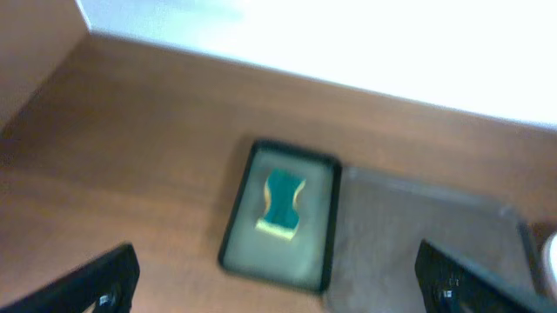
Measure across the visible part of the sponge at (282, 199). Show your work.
Real span: about 12.2 cm
Endpoints: (275, 235), (288, 172)
Apparent span = sqrt((288 - 275)^2 + (235 - 172)^2) = 64 px
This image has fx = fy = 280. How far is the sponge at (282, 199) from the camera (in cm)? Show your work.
Depth = focal length * real span / apparent span = 280 * 12.2 / 64 = 53.4 cm
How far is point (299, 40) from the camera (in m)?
0.686
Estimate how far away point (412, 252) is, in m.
0.534
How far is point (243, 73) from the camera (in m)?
0.739
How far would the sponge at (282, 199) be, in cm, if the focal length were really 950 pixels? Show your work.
Depth = focal length * real span / apparent span = 950 * 12.2 / 64 = 181.1 cm
